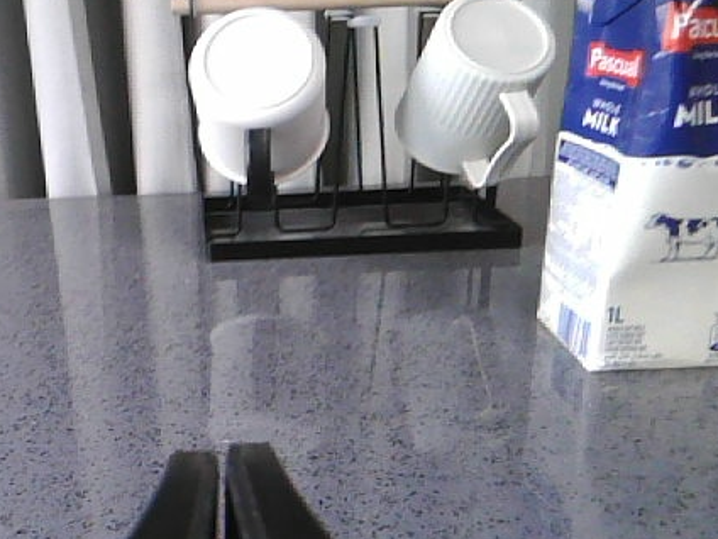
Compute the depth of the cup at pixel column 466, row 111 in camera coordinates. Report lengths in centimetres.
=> 52.6 centimetres
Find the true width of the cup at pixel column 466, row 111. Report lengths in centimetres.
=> 8.2 centimetres
